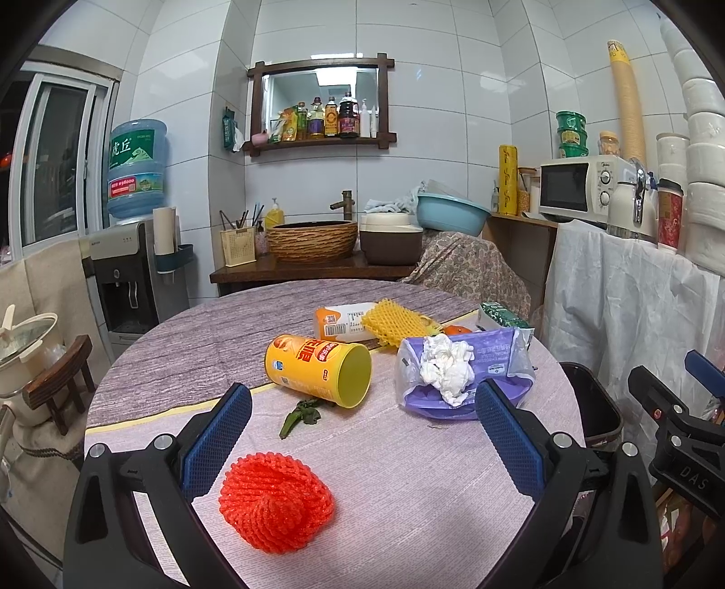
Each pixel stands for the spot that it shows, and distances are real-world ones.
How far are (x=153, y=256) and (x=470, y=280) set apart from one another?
1171mm

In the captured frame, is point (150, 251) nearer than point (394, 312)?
No

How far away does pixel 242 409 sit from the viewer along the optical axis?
0.10 m

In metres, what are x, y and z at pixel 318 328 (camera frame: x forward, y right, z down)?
(0.412, -0.068, 0.038)

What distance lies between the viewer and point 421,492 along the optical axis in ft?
0.64

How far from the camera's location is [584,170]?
661 mm

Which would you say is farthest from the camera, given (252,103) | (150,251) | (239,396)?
(252,103)

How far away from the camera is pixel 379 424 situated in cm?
28.0

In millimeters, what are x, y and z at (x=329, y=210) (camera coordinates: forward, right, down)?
(1339, -176, -468)

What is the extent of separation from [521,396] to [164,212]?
1049 mm

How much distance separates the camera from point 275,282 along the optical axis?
39.71 inches

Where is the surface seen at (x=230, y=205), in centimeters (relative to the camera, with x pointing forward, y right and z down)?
(112.4, -61.6, -44.9)

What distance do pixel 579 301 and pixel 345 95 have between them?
1.32 meters

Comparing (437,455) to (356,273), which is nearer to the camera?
(437,455)

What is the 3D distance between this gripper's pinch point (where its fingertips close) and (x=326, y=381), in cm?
14.5

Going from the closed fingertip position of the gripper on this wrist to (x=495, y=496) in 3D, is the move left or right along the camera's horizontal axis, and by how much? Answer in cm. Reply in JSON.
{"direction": "right", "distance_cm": 11.5}

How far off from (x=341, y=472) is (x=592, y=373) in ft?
2.32

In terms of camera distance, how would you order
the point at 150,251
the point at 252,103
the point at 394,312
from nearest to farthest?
the point at 394,312 < the point at 150,251 < the point at 252,103

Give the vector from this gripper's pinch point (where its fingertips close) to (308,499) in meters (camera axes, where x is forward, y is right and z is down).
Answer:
(0.025, -0.038, 0.102)

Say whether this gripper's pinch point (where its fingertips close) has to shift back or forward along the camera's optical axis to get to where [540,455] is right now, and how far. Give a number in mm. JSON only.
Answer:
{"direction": "back", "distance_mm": 73}

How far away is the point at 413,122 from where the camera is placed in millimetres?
1197

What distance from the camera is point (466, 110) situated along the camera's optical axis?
46.00 inches

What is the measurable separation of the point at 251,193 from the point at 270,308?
3.214 ft

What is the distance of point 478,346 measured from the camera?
12.33 inches

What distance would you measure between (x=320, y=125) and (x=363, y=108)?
23.0 centimetres

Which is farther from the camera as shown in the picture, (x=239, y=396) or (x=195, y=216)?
(x=195, y=216)

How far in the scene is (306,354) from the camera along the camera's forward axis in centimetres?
28.8
